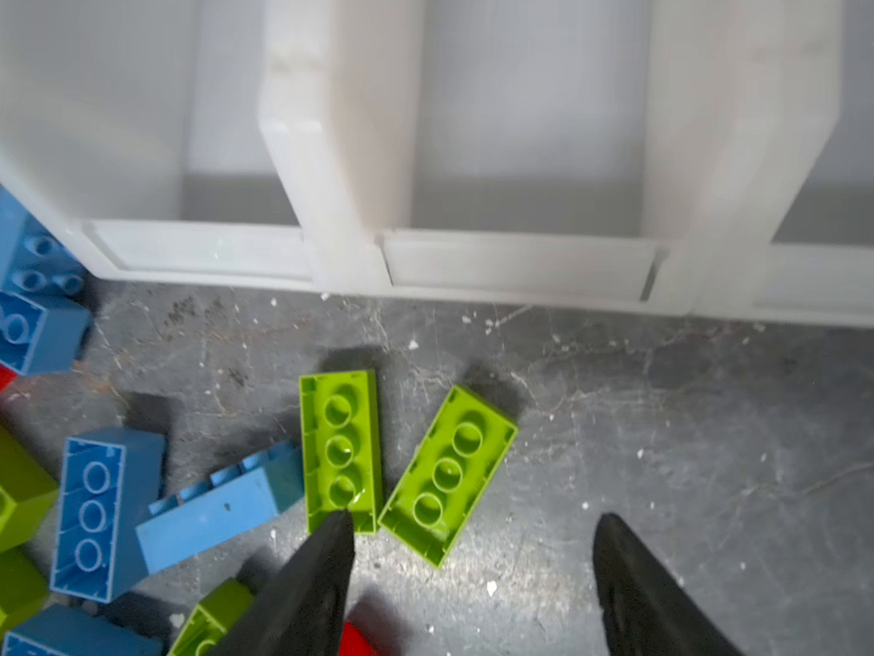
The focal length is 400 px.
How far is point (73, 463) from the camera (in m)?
0.182
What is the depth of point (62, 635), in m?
0.182
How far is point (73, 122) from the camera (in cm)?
15.1
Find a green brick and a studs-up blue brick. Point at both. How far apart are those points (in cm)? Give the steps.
Green brick: at (469, 438), depth ≈ 16.5 cm
Studs-up blue brick: at (228, 504), depth ≈ 15.9 cm
Difference in the image plane ≈ 9.9 cm
Depth difference = 16.5 - 15.9 = 0.6 cm
Straight-line distance = sqrt(difference in the image plane^2 + depth difference^2) = sqrt(9.9^2 + 0.6^2) = 9.9 cm
